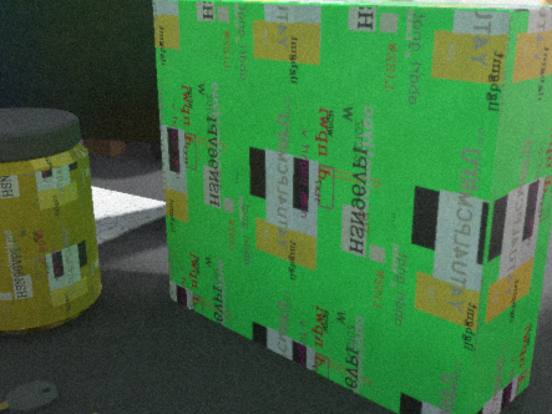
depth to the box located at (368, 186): 28 centimeters
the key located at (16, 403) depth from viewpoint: 30 centimeters
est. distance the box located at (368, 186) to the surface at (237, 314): 12 centimeters
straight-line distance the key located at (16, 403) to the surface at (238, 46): 19 centimeters
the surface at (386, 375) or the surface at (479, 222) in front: the surface at (479, 222)
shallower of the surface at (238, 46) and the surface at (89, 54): the surface at (238, 46)
